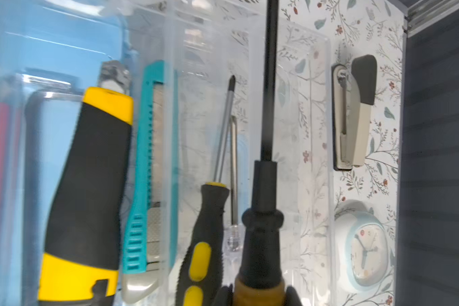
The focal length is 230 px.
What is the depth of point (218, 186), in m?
0.144
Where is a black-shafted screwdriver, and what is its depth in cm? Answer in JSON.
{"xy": [264, 198], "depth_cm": 8.3}
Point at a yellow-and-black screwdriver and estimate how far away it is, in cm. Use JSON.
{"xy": [200, 253], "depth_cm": 13.1}
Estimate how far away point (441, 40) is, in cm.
46.3
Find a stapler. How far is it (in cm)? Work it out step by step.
Location: (354, 113)
Edges: (352, 167), (354, 58)
Size in pixels = √((354 - 352)² + (167 - 58)²) = 109 px
True size ≈ 14.7 cm
Depth = focal length · true size / size in pixels = 230 · 14.7 / 109 = 31.0 cm
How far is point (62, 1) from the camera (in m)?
0.153
